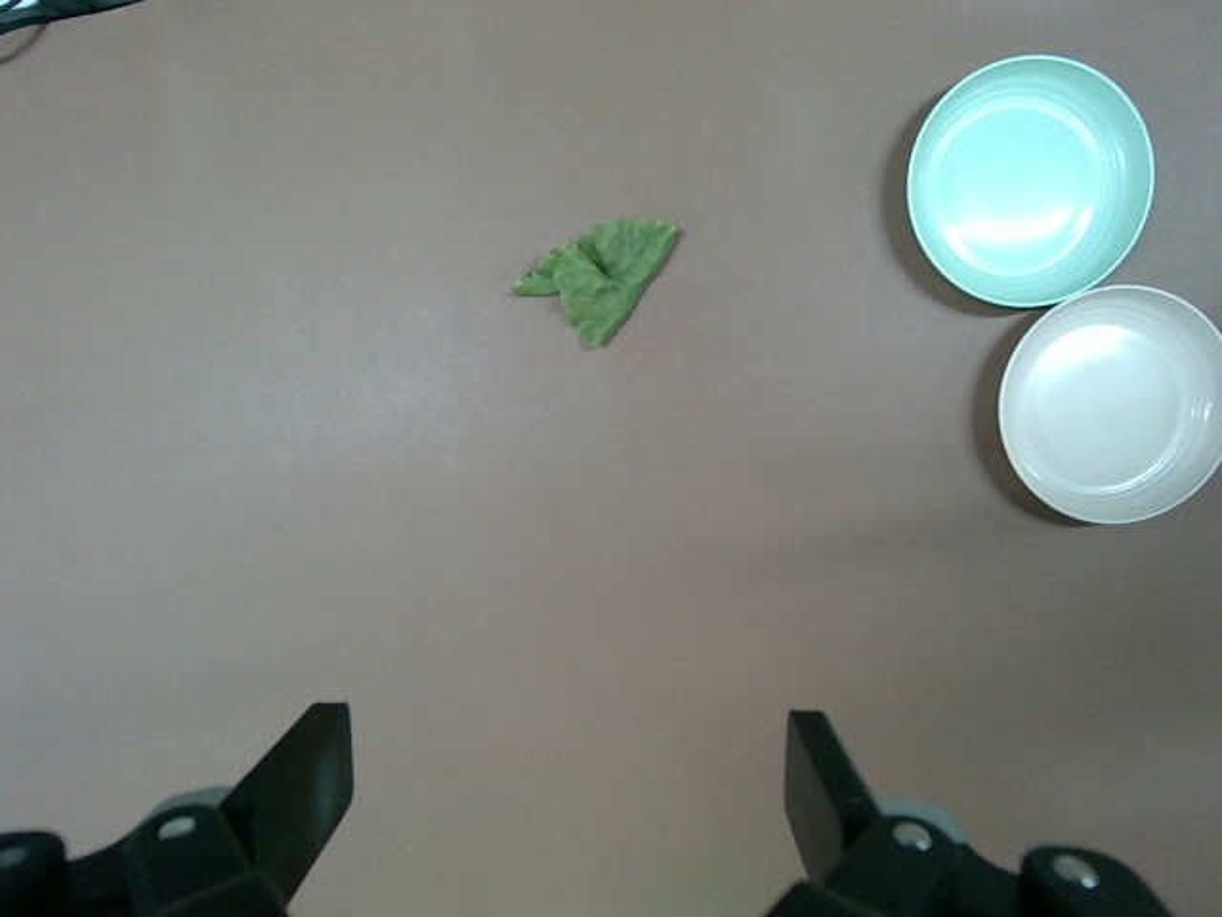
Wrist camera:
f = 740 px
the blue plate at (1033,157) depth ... 613 millimetres
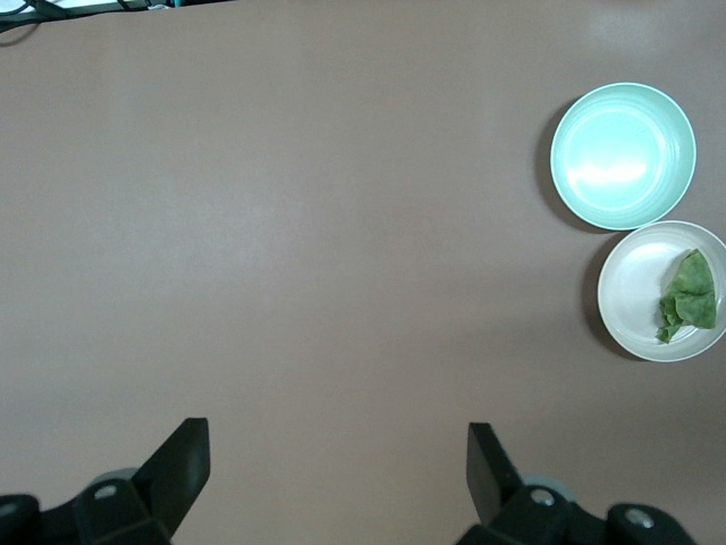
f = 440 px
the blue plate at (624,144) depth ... 614 millimetres
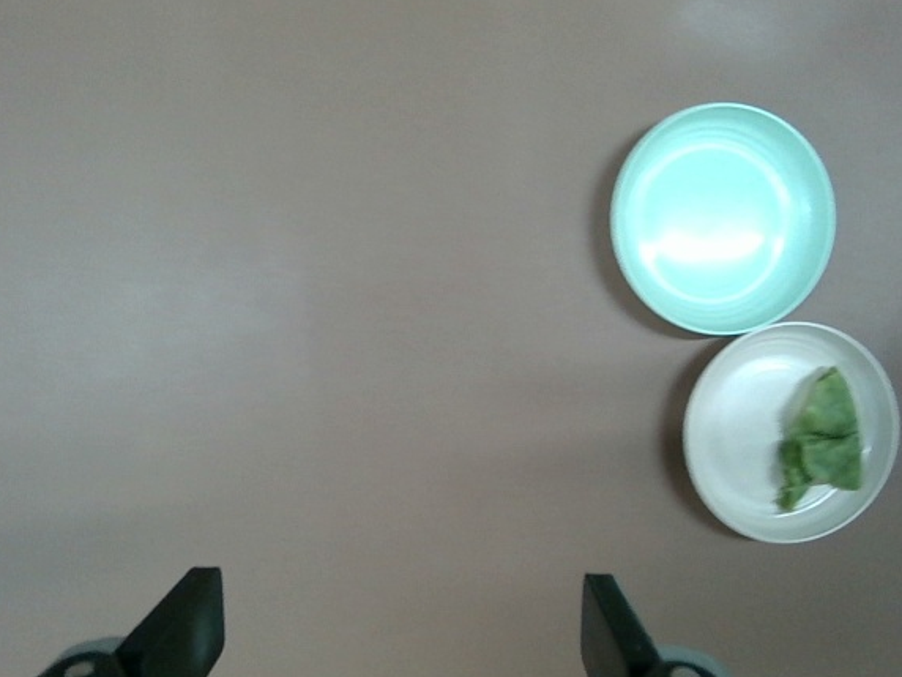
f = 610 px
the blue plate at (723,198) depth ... 545 millimetres
